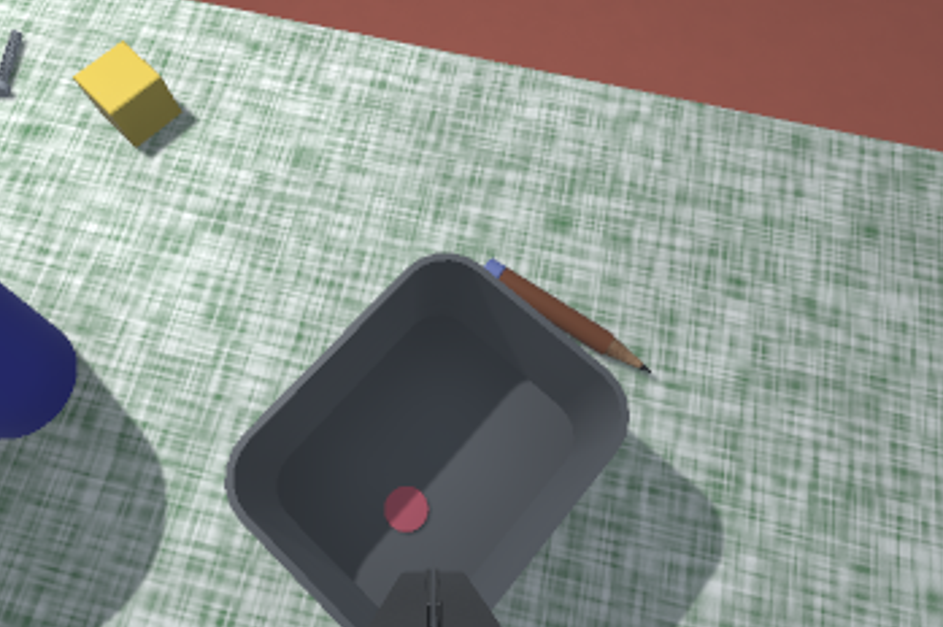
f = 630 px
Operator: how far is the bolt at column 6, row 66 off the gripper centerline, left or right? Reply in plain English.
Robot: For the bolt at column 6, row 66: 232 mm to the left.
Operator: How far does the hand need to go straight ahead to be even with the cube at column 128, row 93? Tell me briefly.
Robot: Approx. 192 mm.
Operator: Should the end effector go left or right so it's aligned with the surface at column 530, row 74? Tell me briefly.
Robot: The surface at column 530, row 74? right.
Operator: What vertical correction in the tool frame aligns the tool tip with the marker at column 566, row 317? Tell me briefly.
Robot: 48 mm up in the tool frame.
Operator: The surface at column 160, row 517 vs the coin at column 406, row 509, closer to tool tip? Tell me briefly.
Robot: Nearer: the coin at column 406, row 509
